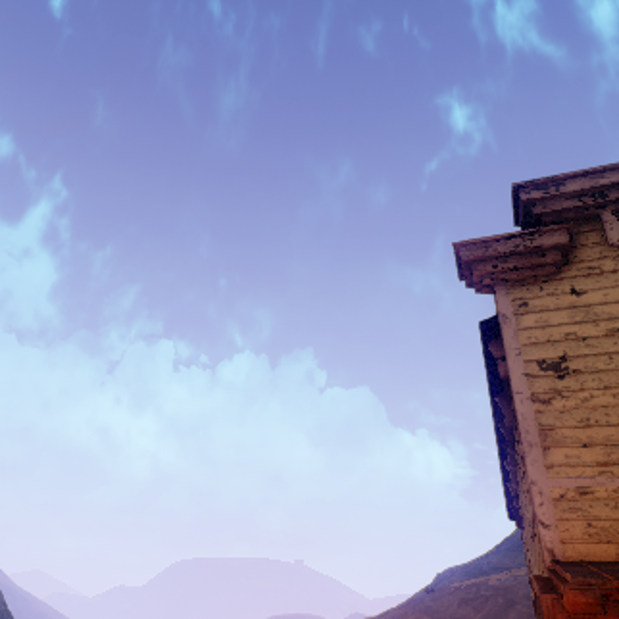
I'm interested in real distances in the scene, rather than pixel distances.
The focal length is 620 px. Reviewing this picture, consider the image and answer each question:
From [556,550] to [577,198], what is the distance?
439cm

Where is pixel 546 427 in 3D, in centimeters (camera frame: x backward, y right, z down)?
(-755, 252, 132)

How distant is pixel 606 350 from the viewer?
25.7ft

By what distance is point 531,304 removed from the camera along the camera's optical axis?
8363 millimetres

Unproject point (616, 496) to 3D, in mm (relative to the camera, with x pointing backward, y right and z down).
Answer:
(-7036, 2990, 1905)

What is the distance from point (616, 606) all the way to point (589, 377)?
3384 millimetres

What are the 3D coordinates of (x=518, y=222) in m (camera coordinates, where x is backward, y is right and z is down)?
(-9.50, 2.81, -1.25)

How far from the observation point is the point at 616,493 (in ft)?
23.2

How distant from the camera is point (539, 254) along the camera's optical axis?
846 centimetres

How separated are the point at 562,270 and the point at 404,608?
43.4 metres

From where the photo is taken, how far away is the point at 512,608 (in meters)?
39.6

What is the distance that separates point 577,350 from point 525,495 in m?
2.93

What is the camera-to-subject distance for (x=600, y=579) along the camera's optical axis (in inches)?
185

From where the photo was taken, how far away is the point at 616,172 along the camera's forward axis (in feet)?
28.4

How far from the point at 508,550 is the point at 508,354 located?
53.3m

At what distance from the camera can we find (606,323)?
315 inches

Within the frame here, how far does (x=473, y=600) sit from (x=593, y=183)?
39416mm

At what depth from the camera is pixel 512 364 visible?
8003 millimetres
